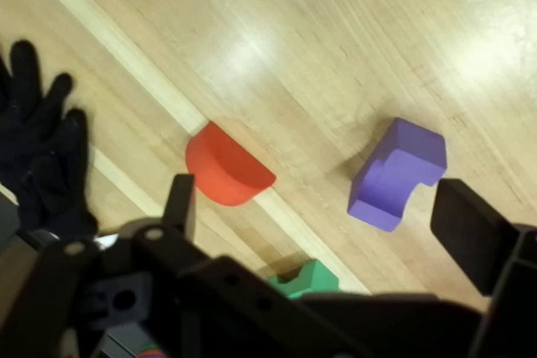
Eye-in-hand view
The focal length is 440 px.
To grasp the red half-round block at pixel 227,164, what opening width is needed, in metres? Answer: Approx. 0.05 m.
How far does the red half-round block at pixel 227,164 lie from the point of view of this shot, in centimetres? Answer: Approx. 36 cm.
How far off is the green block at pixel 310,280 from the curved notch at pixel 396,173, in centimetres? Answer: Approx. 16 cm.
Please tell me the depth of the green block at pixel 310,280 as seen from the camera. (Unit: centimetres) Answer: Approx. 42 cm.
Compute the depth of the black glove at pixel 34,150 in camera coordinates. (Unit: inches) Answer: Approx. 17 in.
